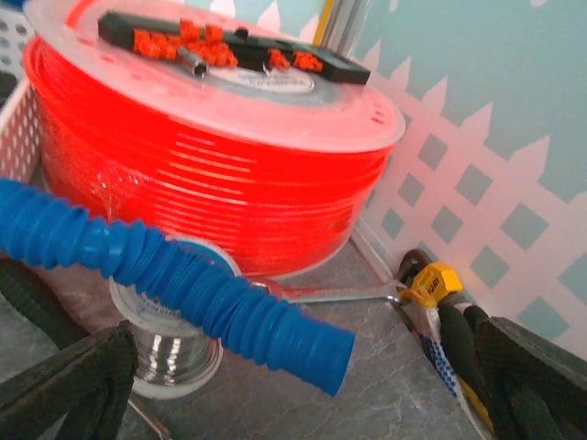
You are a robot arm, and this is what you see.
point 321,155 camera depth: 0.217 m
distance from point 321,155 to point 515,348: 0.159 m
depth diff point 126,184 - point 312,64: -0.109 m
